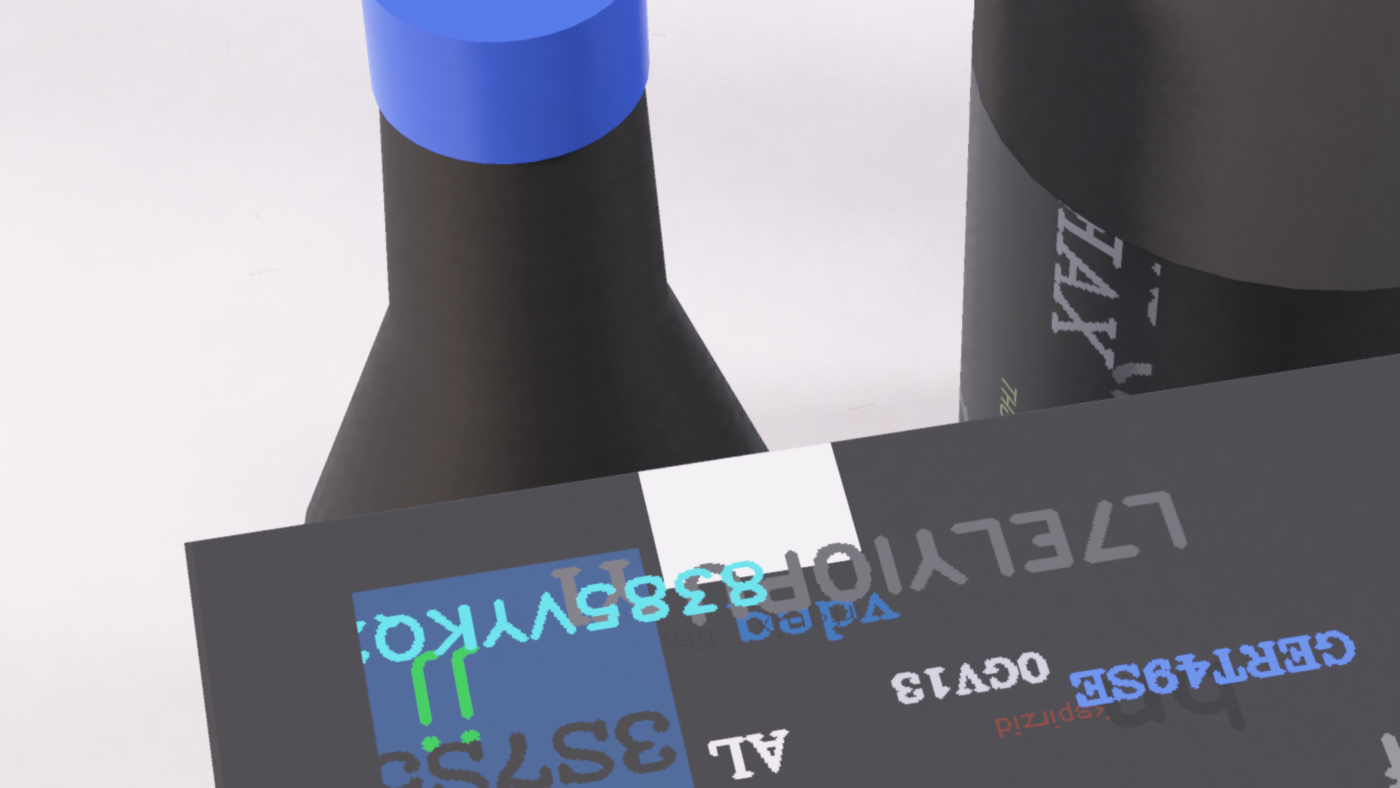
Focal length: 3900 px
Q1. If you stretched a string from the surface at (1312,359) straight to the surface at (624,597), how long would it be?
A1. 146 mm

Q2. I'm trying to tell which is farther from the camera, the surface at (1219,325) or the surface at (566,500).
A2. The surface at (1219,325)

Q3. Looking at this photo, what's the depth of the surface at (1249,23)?
A3. 446 mm

Q4. From this vantage point, how far off is the surface at (1158,344)?
A4. 489 mm

Q5. I'd like the distance from the camera to the surface at (1312,359).
A5. 483 mm

Q6. Does the gap between the lens and the surface at (624,597) exceed 600 mm? Write 1 for yes and 0 for no.
A6. 0

